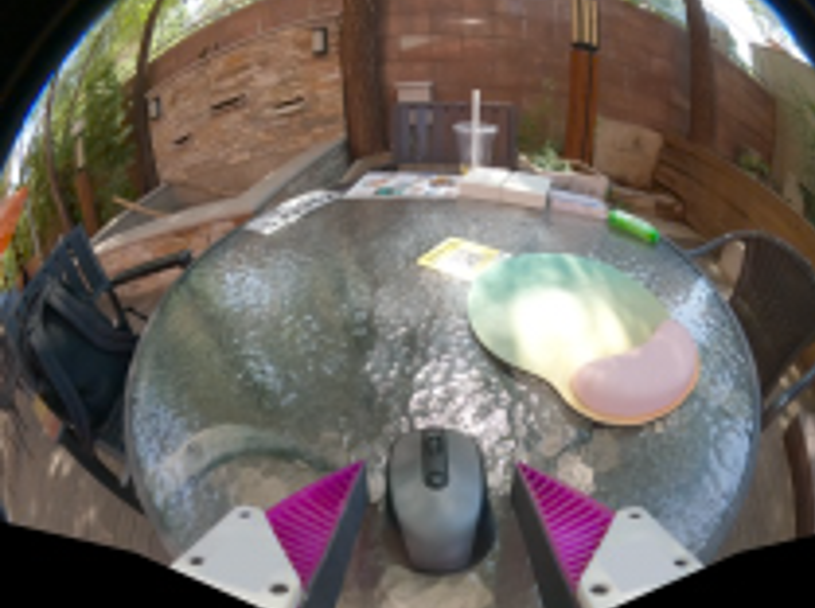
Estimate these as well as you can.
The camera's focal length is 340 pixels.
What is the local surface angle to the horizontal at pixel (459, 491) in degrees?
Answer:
About 8°
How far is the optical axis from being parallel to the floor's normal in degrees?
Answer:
About 53°
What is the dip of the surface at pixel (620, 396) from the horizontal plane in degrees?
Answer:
About 26°
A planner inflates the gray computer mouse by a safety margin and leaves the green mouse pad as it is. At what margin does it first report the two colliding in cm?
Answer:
About 8.3 cm
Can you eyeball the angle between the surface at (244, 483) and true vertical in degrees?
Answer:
About 90°
